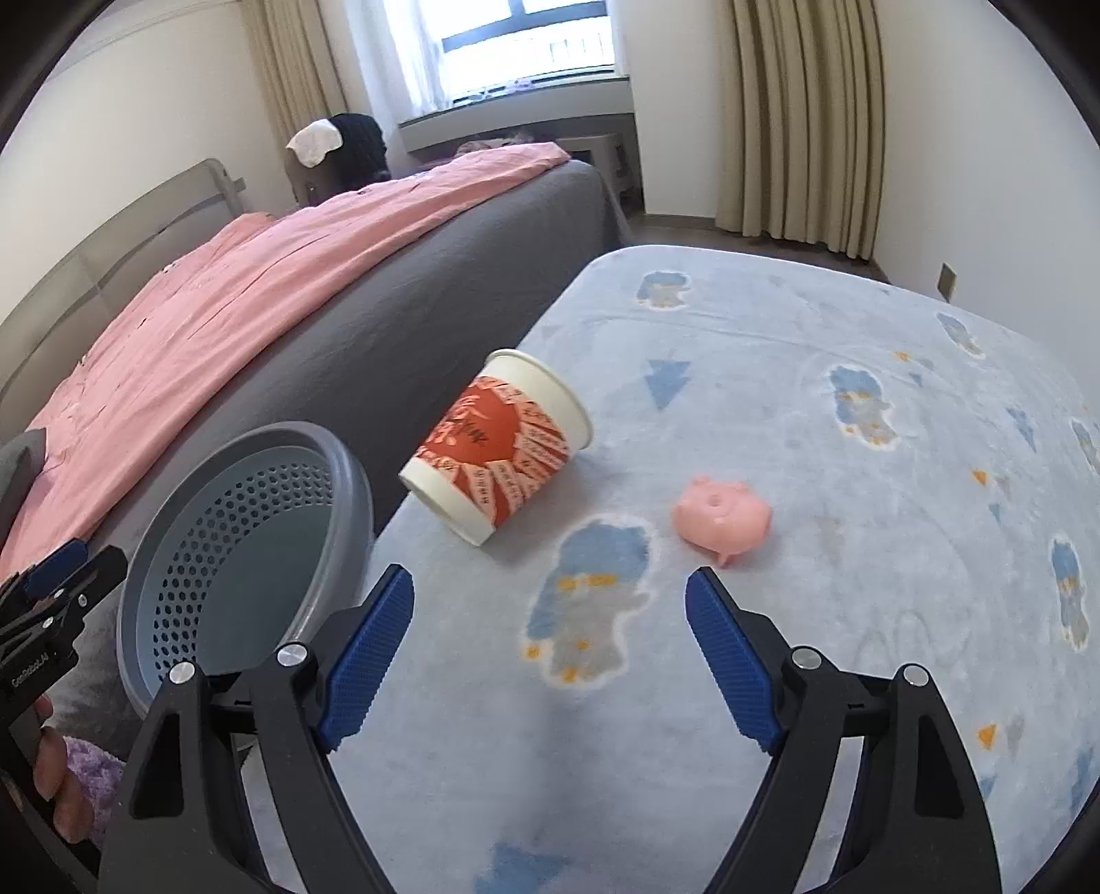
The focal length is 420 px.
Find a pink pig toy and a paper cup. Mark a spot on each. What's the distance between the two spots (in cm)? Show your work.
Pink pig toy: pixel (720, 516), depth ≈ 17.4 cm
Paper cup: pixel (517, 423), depth ≈ 19.1 cm
Difference in the image plane ≈ 9.8 cm
Depth difference = 19.1 − 17.4 = 1.7 cm
Total distance = √(difference in the image plane² + depth difference²) = √(9.8² + 1.7²) = 9.9 cm
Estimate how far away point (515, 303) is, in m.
0.695
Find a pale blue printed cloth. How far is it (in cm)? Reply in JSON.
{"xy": [551, 740], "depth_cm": 14.5}
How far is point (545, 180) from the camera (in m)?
0.765
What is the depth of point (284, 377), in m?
0.380
